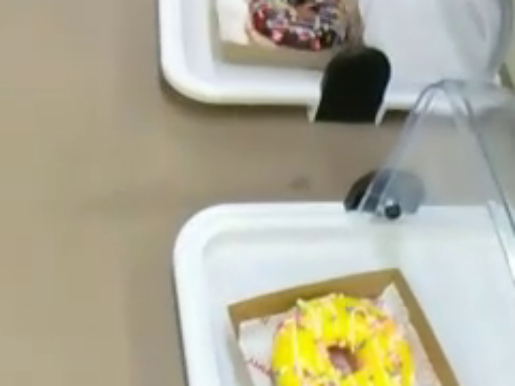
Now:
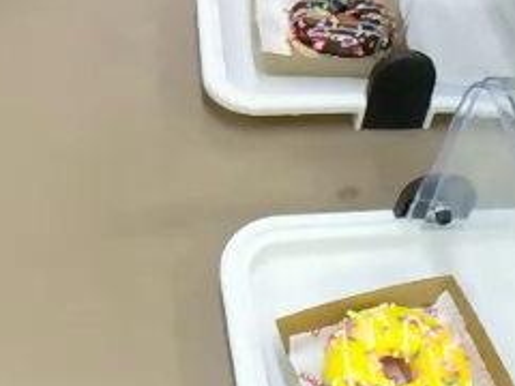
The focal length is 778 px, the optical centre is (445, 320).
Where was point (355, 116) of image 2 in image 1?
[309, 108]
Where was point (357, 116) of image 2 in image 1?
[311, 108]
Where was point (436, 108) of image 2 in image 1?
[389, 104]
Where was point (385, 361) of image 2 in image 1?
[332, 350]
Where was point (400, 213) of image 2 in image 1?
[350, 206]
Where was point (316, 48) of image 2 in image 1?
[274, 39]
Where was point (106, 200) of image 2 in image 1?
[62, 181]
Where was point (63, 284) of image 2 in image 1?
[18, 263]
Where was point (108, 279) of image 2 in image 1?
[62, 260]
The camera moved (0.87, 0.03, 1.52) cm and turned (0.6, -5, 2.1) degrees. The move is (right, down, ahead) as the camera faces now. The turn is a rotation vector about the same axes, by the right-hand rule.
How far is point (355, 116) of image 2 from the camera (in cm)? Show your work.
Same point in image 1: (309, 108)
Lens distortion: too large to triangulate
Estimated depth ≈ 62.4 cm
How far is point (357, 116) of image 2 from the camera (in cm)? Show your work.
Same point in image 1: (311, 108)
Lens distortion: too large to triangulate
Estimated depth ≈ 62.4 cm
